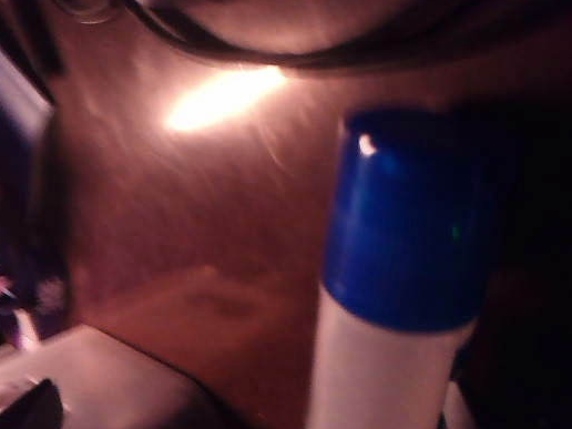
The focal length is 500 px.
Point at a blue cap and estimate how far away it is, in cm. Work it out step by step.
Location: (410, 253)
Edges: (333, 209), (496, 231)
Apparent span = √((496 − 333)² + (231 − 209)²) = 164 px
True span ≈ 3.4 cm
Depth = focal length × true span / apparent span = 500 × 3.4 / 164 = 10.4 cm
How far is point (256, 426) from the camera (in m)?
0.21
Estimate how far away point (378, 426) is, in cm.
11.9
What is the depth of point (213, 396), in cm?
23.5
